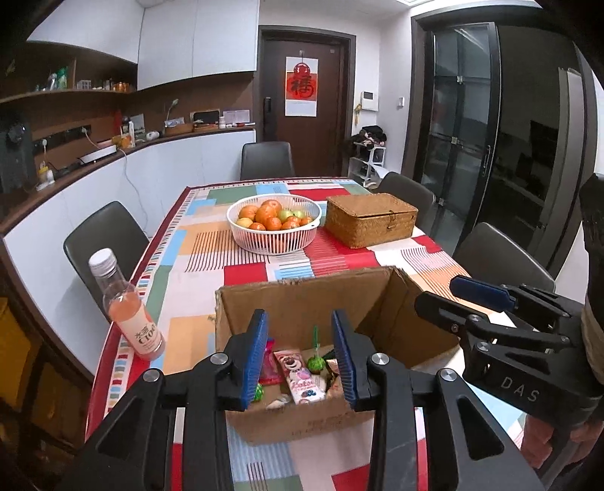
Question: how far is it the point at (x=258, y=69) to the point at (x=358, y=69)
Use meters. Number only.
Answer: 1.005

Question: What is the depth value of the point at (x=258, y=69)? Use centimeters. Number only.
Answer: 150.4

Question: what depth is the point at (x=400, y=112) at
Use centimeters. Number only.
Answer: 163.8

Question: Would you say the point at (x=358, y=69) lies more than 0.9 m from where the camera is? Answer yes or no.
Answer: yes

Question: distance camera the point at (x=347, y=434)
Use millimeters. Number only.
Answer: 233

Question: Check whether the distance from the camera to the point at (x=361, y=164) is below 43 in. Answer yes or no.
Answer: no

